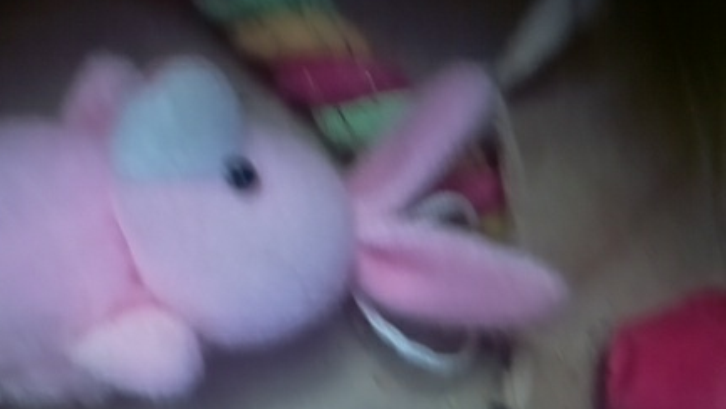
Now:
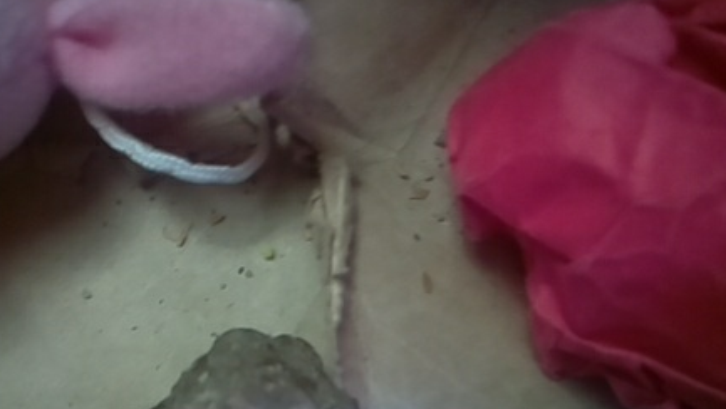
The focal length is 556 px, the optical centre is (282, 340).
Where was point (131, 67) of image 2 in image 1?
[421, 289]
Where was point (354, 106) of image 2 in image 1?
hidden
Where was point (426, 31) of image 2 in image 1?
[602, 253]
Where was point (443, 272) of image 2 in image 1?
out of view
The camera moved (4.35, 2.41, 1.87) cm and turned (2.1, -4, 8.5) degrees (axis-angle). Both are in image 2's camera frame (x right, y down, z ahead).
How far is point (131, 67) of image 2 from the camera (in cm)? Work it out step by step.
In image 1: (421, 289)
Lens distortion: small
With the camera's turn undone = (421, 289) rotated by (-2.1, 4, -8.5) degrees = (455, 285)
Shift in x = 455 - 131 = 324 px
Pixels from centre = 455 - 282 = 173 px
Depth = (focal length · move right - pixels from centre · move ahead) / shift = (556 · 4.35 - 173 · 1.87) / 324 = (2418.6 - 323.51) / 324 = 2095.09 / 324 = 6.5 cm
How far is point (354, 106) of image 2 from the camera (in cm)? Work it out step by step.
In image 1: hidden, so can't triangulate
Estimated depth ≈ 7.9 cm
